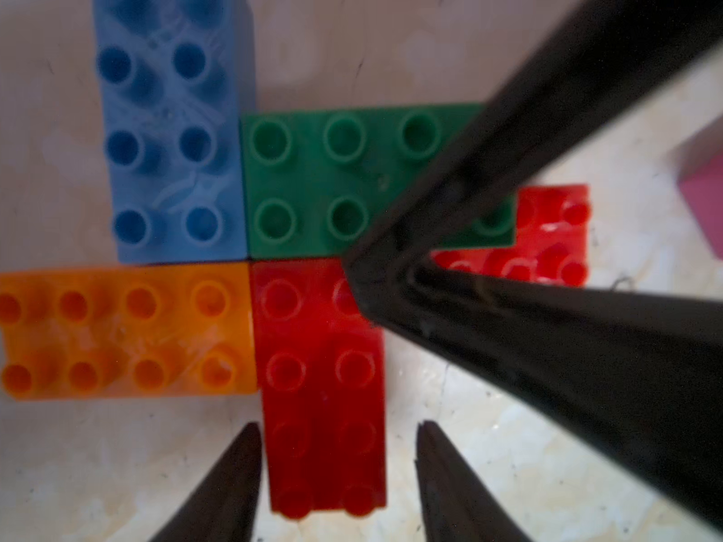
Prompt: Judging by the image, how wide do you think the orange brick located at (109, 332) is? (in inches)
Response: ~1.2 in

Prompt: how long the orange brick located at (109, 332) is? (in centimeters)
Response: ~6.0 cm

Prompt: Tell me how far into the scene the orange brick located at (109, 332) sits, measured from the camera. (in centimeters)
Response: ~7.4 cm

